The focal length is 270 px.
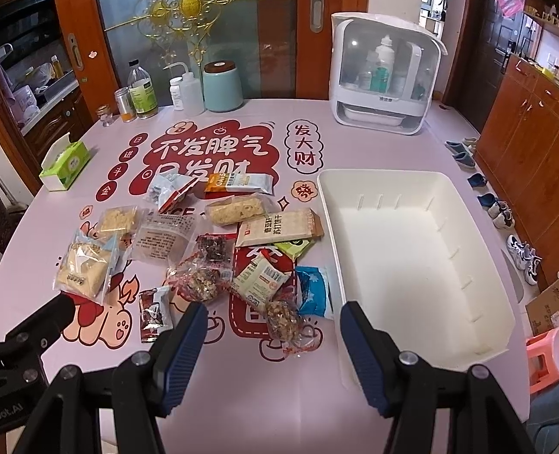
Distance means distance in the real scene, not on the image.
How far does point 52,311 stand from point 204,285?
0.246m

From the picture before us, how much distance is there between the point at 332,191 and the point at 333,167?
13.3 centimetres

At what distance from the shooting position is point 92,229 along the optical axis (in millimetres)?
432

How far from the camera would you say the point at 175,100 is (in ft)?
2.252

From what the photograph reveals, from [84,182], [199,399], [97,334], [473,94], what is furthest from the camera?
[473,94]

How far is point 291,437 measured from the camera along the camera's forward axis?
0.788 ft

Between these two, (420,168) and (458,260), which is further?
(420,168)

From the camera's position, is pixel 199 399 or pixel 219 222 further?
pixel 219 222

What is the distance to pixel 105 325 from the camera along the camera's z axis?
318 mm

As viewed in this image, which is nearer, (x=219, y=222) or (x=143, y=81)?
(x=219, y=222)

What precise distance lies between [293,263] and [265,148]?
0.298m

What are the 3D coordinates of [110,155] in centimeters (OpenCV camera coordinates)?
(-45.3, -19.8, 58.9)

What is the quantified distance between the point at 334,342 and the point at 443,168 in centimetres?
49.6

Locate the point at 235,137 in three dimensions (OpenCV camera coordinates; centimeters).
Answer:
(-10.4, -21.7, 60.5)

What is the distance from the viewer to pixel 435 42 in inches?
16.35

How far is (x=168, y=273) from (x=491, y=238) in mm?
613

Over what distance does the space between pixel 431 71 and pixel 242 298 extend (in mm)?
635

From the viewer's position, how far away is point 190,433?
0.777ft

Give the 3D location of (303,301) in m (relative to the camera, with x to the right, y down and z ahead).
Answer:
(0.031, 0.097, 0.333)

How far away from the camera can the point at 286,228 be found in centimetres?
39.0

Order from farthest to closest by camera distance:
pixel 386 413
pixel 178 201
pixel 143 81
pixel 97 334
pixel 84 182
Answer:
pixel 143 81 > pixel 84 182 > pixel 178 201 > pixel 97 334 > pixel 386 413

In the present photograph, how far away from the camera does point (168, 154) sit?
1.870 feet

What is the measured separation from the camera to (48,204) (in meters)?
0.485
